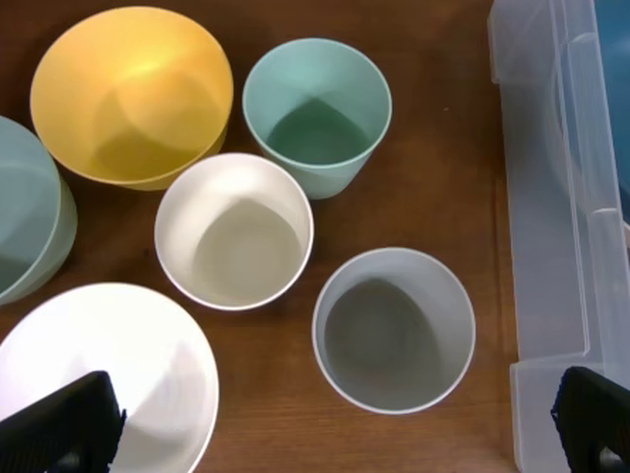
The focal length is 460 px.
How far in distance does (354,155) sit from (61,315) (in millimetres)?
199

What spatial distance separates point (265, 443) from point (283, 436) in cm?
1.2

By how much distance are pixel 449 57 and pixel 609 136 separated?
190mm

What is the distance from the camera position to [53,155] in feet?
0.882

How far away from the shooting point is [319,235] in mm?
310

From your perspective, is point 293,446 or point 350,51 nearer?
point 350,51

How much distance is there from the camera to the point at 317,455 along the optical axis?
10.90 inches

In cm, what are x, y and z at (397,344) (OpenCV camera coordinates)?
(5.2, 6.8, 28.8)

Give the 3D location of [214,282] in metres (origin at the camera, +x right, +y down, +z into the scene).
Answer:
(-0.063, 0.029, 0.294)

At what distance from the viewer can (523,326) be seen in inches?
11.12

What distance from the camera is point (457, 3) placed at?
35.8 cm

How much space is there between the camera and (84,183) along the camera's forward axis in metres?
0.318

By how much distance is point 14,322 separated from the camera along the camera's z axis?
0.967 feet

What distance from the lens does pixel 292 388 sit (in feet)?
0.938

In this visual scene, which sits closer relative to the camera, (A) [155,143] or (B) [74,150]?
(B) [74,150]

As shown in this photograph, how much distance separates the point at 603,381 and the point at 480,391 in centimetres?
22.3

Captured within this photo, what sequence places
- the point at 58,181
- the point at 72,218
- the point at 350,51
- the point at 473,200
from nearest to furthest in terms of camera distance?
the point at 350,51, the point at 58,181, the point at 72,218, the point at 473,200

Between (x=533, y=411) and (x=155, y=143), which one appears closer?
(x=533, y=411)

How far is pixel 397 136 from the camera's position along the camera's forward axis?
329 mm

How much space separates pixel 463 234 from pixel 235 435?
0.195 metres

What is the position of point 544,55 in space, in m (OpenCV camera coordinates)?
(0.120, -0.095, 0.232)

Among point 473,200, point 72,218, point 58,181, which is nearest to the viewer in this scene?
point 58,181

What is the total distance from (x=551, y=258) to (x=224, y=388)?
0.206m
